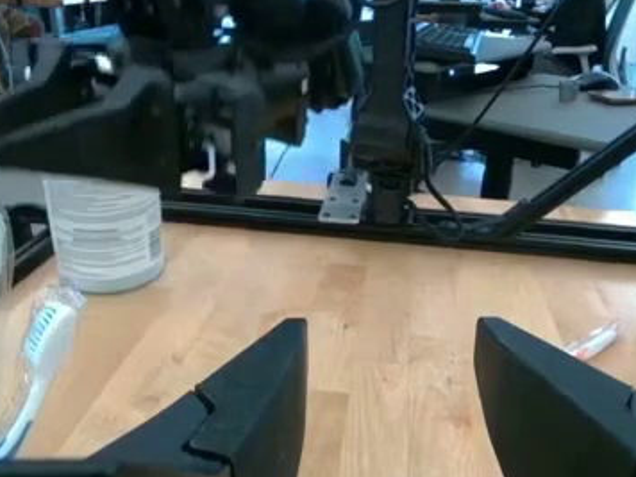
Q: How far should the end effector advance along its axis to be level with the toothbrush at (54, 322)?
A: 10.9 cm
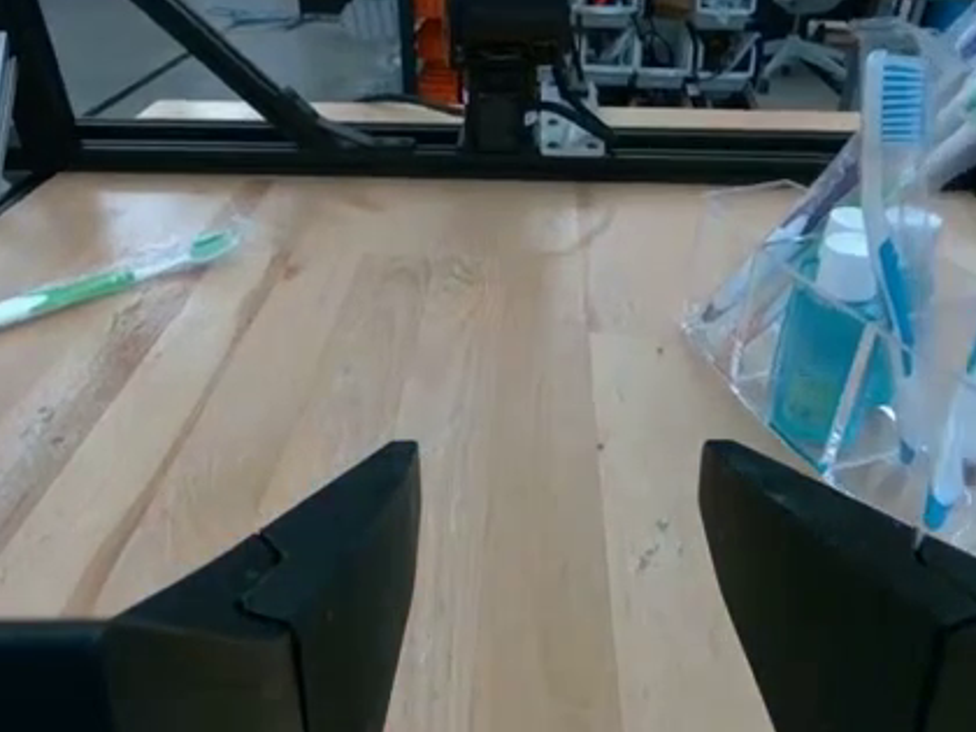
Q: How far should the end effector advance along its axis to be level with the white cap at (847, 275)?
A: 19.0 cm
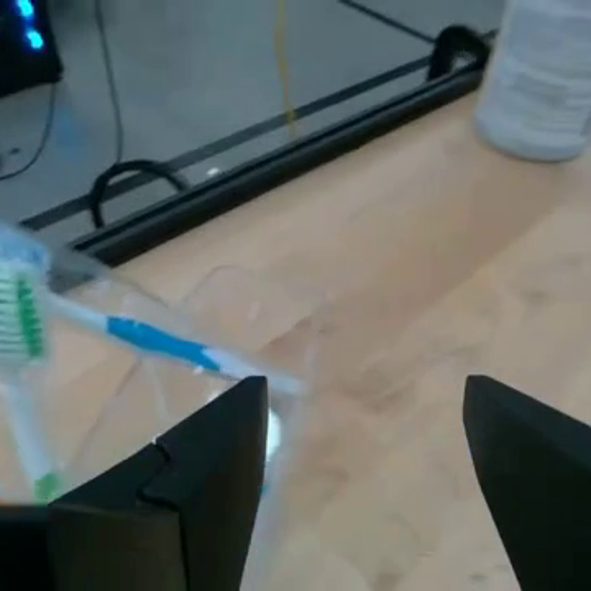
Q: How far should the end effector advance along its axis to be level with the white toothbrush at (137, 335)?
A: 9.2 cm
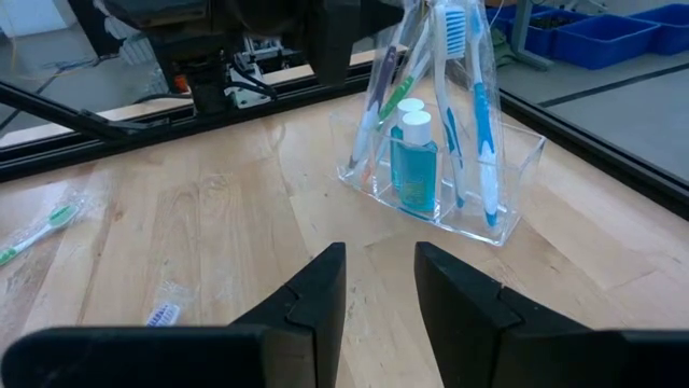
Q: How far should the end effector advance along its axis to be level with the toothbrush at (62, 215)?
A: 25.4 cm
